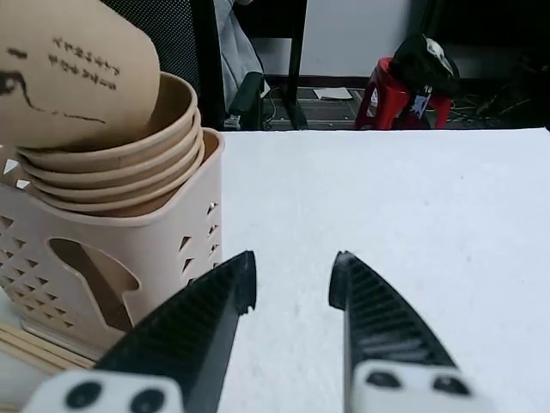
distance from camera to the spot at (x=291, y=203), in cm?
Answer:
It's roughly 39.3cm from the lens.
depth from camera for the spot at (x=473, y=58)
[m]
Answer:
2.003m from the camera.
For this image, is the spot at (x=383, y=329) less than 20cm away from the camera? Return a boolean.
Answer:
True
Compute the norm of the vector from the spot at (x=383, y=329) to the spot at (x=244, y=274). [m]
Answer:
Just about 0.047m.
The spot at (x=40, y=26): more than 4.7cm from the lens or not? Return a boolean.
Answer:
True
